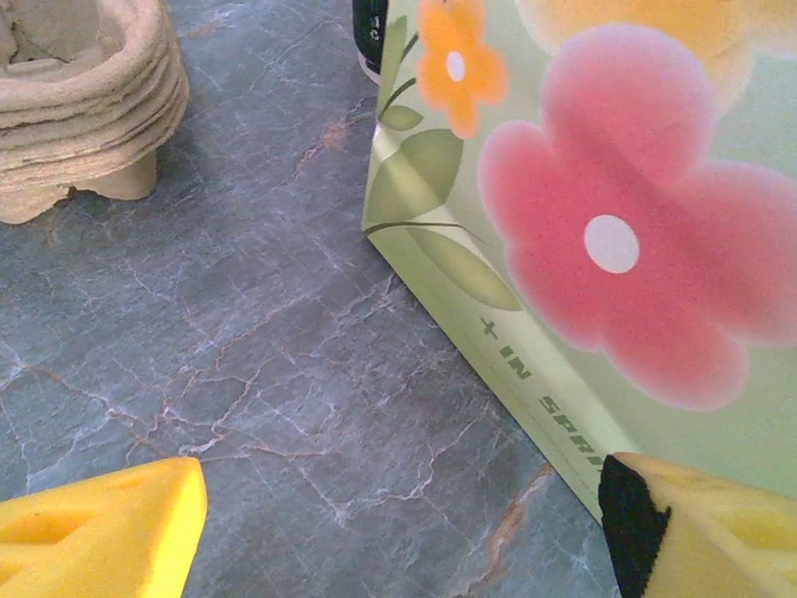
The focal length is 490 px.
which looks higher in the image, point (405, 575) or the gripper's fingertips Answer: In the image, the gripper's fingertips appear higher than point (405, 575).
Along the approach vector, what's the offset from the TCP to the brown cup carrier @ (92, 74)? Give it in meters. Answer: 0.080m along the approach axis.
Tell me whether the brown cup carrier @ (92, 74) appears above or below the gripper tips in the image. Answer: In the image, the brown cup carrier @ (92, 74) is above the gripper tips.
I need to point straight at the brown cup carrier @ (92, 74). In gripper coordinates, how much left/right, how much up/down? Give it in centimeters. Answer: Go 8.7cm to the left and 7.0cm up.
